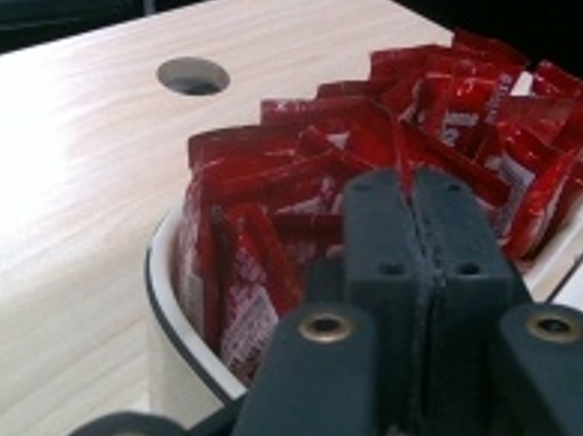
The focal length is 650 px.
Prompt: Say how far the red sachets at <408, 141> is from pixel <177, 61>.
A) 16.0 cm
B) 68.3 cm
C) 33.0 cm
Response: C)

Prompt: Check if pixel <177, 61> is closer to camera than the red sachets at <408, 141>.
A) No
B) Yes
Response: A)

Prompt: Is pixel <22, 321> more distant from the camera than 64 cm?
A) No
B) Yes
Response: A)

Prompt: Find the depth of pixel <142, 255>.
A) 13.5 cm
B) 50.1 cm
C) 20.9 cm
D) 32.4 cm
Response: D)

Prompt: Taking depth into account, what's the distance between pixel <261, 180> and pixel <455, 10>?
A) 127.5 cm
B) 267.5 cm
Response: A)

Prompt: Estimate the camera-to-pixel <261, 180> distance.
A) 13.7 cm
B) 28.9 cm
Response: A)

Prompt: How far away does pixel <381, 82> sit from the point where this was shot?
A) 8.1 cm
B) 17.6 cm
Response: B)

